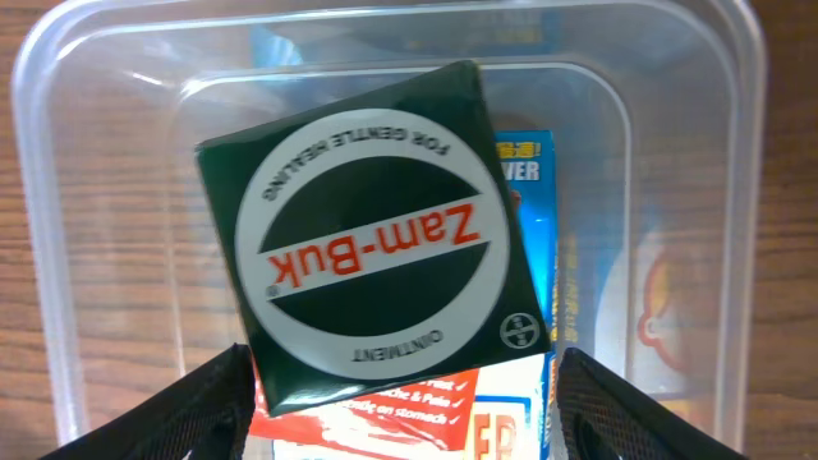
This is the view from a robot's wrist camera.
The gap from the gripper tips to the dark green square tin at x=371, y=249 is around 32 millimeters.
